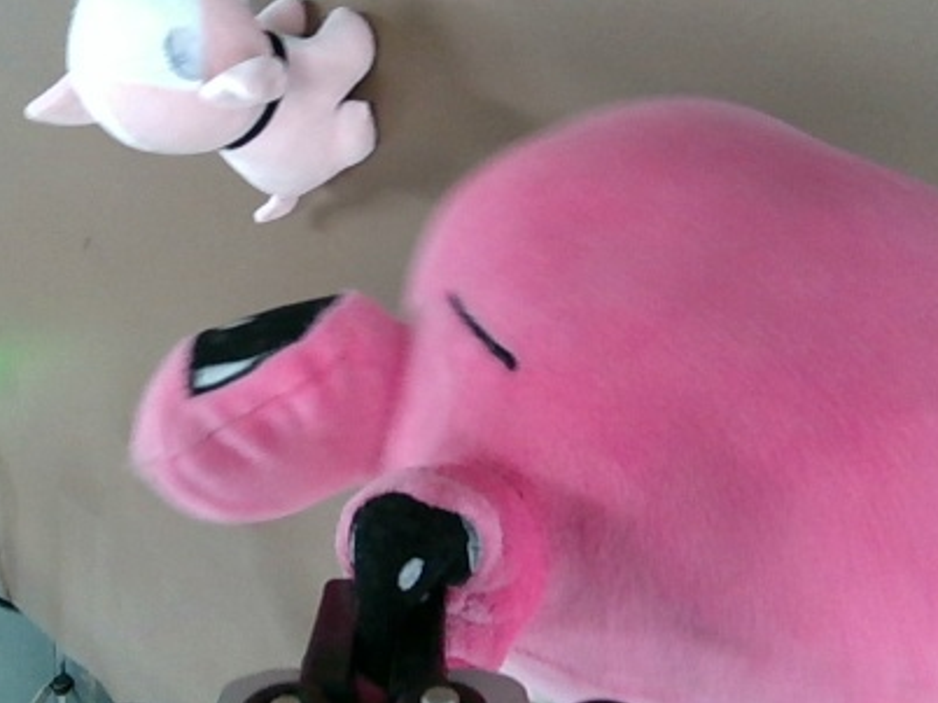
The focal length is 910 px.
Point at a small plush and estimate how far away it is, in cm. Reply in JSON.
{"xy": [176, 68], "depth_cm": 43.8}
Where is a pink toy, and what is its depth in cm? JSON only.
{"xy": [799, 465], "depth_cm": 20.0}
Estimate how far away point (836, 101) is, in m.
0.42
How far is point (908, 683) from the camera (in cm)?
18.6
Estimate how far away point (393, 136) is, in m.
0.57
